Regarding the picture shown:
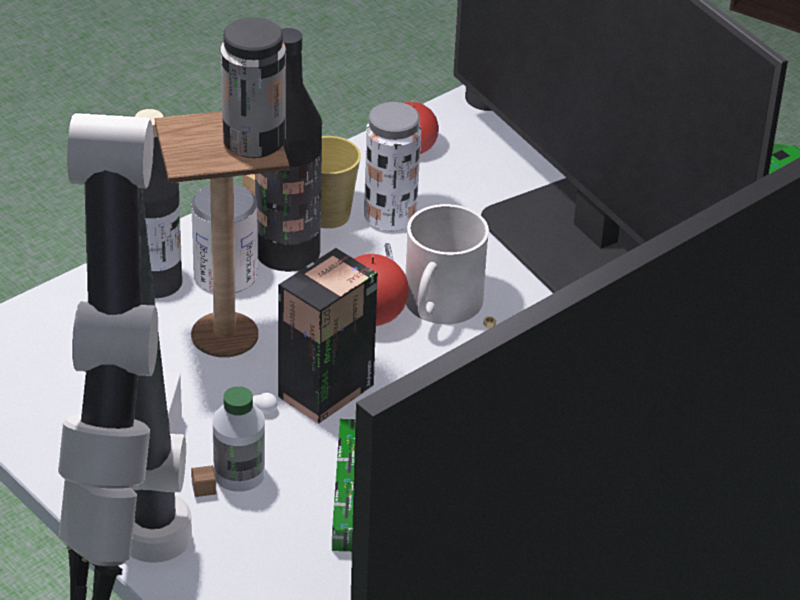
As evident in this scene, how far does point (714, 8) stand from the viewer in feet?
7.623

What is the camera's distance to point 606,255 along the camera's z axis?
8.773 ft

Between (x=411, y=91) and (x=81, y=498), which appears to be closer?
(x=81, y=498)

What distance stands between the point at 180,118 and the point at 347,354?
0.307 meters

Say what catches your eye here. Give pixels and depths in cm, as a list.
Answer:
- jar (392,166): 264.3 cm
- monitor (618,118): 254.0 cm

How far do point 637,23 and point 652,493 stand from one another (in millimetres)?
590

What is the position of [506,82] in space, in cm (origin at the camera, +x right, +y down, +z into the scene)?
(12.8, -26.1, 272.8)

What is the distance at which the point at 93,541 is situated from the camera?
1.831m

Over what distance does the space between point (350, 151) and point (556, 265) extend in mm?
280

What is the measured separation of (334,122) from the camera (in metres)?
4.150

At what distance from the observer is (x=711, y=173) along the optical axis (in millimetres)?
2417

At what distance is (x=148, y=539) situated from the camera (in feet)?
7.418

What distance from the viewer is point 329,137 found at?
106.36 inches

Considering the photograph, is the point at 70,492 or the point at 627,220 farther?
the point at 627,220

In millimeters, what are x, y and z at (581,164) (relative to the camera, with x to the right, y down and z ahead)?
(210, -157, 2640)

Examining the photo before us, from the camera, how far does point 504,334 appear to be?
5.921 ft

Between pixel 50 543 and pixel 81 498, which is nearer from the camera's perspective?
pixel 81 498

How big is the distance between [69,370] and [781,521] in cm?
78.7
